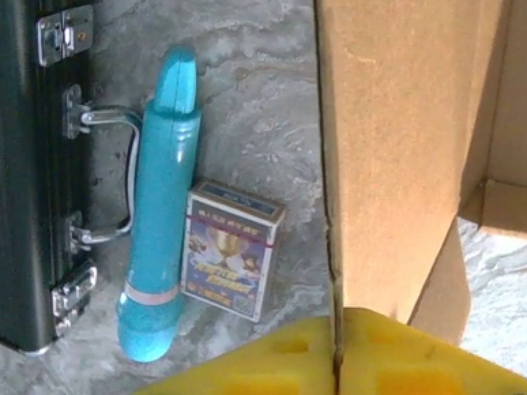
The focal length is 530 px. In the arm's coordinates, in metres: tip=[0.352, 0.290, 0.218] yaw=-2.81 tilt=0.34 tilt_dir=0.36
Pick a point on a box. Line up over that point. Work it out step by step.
Box: pixel (234, 224)
Spot straight below the gripper: (468, 43)
Gap right in the picture ≈ -0.129 m
Gap up in the picture ≈ -0.117 m
Picture right, in the arm's axes = (cos(yaw), sin(yaw)) = (cos(-2.81), sin(-2.81)) = (-0.946, -0.326)
Picture up, in the arm's axes = (-sin(yaw), cos(yaw)) = (0.326, -0.946)
Move = gap right × picture right + gap up × picture up = -0.129 × (-0.946, -0.326) + (-0.117) × (0.326, -0.946) = (0.084, 0.153) m
Goal = tip + move = (0.352, 0.290) + (0.084, 0.153) = (0.436, 0.443) m
Length of the move = √(0.084² + 0.153²) = 0.175 m
Lined up already (within 0.02 m)? 0.175 ≥ 0.02, so no
